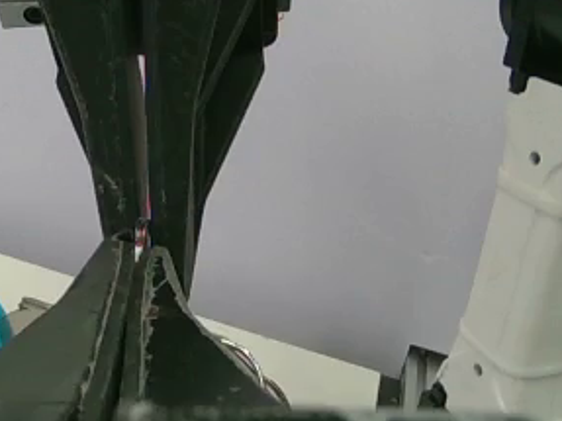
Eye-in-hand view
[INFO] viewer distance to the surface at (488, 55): 0.69 m
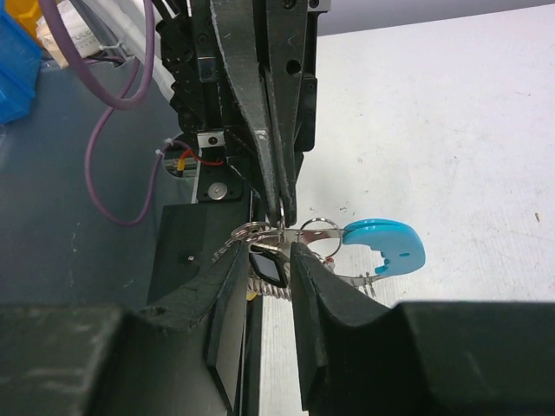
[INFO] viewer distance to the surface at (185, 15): 0.27 m
